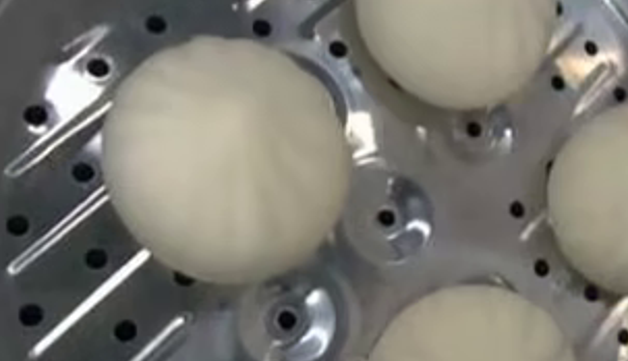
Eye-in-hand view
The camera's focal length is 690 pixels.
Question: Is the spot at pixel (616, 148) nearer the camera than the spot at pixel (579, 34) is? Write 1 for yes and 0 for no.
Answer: 1

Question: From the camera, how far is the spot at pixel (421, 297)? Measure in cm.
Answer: 24.7

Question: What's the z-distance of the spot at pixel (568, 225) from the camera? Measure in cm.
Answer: 24.2

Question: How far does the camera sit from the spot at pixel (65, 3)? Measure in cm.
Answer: 25.4

